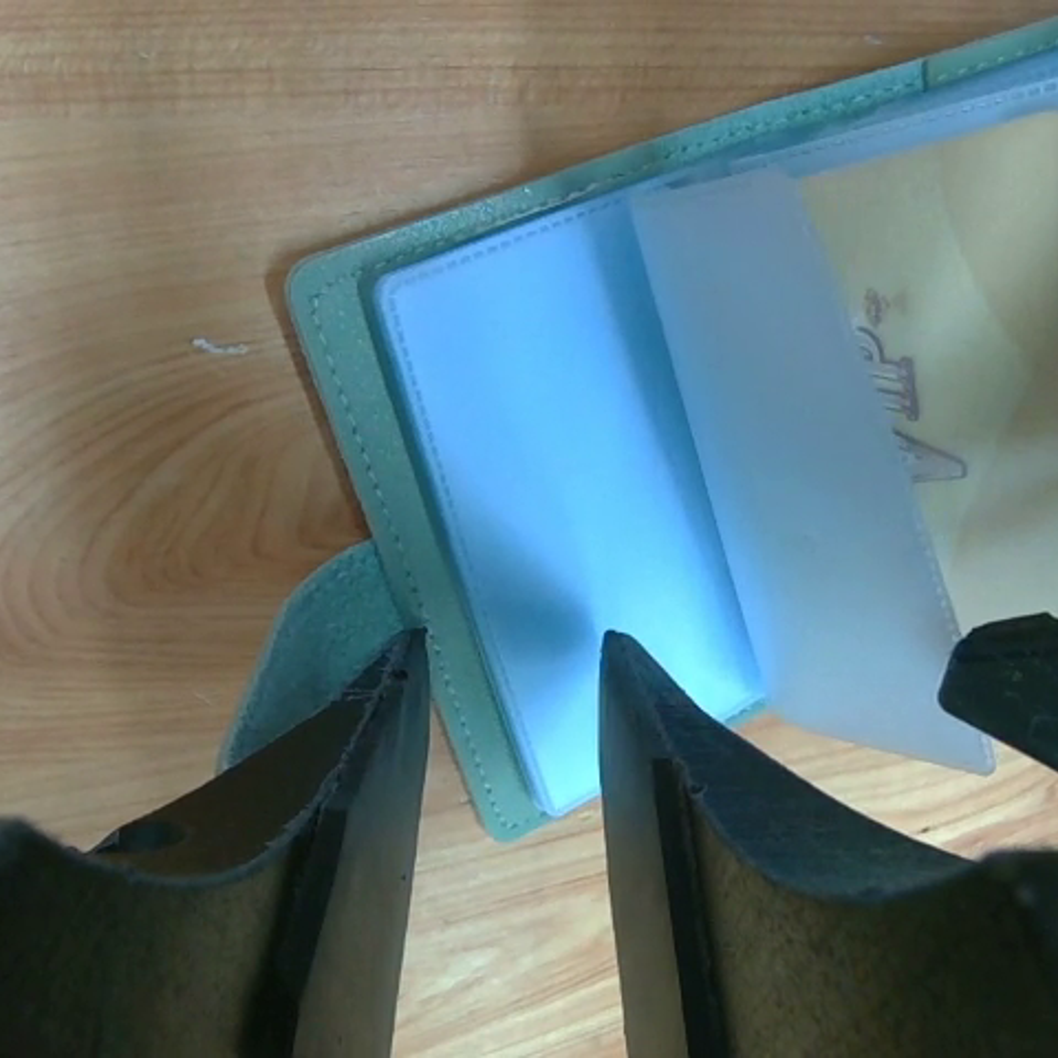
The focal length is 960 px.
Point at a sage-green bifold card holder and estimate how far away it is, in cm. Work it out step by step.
Location: (589, 501)
Edges: (725, 114), (813, 727)
Size in pixels = sqrt((813 - 725)^2 + (727 - 114)^2) = 619 px
Real size ≈ 10.3 cm
Distance = focal length * real size / size in pixels = 960 * 10.3 / 619 = 16.0 cm
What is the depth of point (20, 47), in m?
0.109
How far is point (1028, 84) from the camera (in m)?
0.152
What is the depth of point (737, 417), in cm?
14.6
